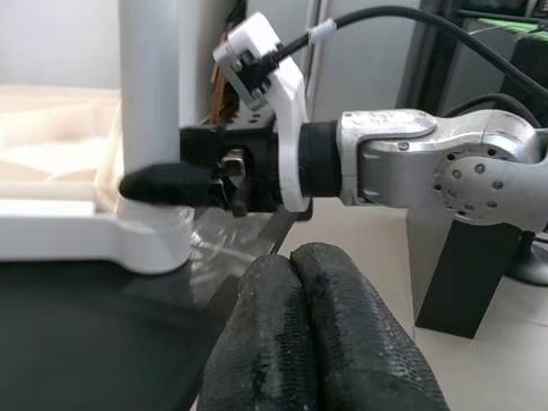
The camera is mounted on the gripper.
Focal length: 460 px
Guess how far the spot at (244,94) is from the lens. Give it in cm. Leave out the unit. 26.8
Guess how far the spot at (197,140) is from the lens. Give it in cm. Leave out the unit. 31.4
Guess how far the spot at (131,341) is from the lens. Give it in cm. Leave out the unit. 27.8
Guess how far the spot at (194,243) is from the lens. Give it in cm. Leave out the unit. 37.8
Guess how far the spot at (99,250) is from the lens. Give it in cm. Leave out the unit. 33.0
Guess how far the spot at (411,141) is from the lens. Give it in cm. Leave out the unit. 26.2
